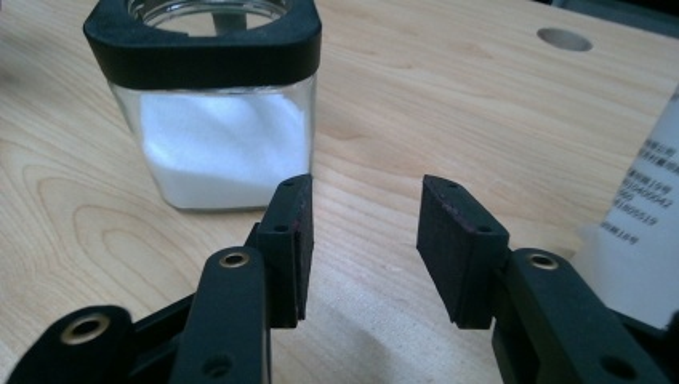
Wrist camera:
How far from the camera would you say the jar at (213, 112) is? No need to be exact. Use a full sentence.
The depth of the jar at (213, 112) is 12 cm.

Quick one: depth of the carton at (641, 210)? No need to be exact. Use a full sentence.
Judging by eye, the carton at (641, 210) is 10 cm from the camera.

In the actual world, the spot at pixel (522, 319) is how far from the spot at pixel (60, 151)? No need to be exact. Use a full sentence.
Going straight from the spot at pixel (522, 319) to the spot at pixel (60, 151) covers 22 cm.

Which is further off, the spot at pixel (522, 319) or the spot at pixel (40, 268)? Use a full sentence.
Given the spot at pixel (522, 319) and the spot at pixel (40, 268), the farther one from the lens is the spot at pixel (40, 268).

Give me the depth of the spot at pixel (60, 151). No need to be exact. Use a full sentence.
Along the camera's viewing axis, the spot at pixel (60, 151) is 18 cm out.

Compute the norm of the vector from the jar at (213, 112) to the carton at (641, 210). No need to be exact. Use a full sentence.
The jar at (213, 112) and the carton at (641, 210) are 14 cm apart.

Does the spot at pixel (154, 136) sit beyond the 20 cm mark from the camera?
no

